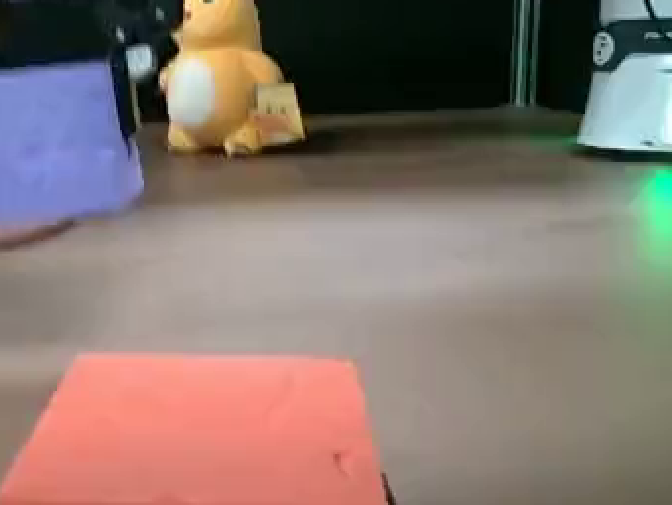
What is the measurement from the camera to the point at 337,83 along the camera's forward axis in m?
1.490

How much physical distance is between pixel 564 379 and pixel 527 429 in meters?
0.050

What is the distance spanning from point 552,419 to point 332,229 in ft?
1.014

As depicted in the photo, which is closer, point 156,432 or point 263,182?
point 156,432

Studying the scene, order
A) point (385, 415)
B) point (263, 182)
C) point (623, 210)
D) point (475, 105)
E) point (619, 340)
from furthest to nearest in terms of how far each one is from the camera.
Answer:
point (475, 105), point (263, 182), point (623, 210), point (619, 340), point (385, 415)

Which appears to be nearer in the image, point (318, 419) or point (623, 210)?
point (318, 419)

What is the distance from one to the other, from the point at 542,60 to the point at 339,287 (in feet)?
4.010

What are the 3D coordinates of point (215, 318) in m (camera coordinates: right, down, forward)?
(-0.063, 0.034, 0.393)

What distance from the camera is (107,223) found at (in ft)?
1.993

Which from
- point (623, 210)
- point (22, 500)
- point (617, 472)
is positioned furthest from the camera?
point (623, 210)

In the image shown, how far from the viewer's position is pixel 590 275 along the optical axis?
18.30 inches

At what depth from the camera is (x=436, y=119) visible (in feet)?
4.365

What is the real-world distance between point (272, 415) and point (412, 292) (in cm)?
30.2

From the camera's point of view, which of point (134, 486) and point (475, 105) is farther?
point (475, 105)

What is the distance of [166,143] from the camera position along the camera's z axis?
1108 millimetres

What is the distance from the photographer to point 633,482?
9.90 inches

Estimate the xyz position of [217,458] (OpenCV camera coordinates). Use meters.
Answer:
(-0.019, 0.033, 0.122)

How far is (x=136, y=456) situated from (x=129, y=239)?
45.5 centimetres

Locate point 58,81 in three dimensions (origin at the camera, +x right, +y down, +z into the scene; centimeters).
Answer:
(-13.4, -8.2, 35.5)

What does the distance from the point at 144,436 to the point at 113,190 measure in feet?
0.912

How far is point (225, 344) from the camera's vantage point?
360mm

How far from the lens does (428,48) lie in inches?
59.42

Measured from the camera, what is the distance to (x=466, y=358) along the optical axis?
1.138ft
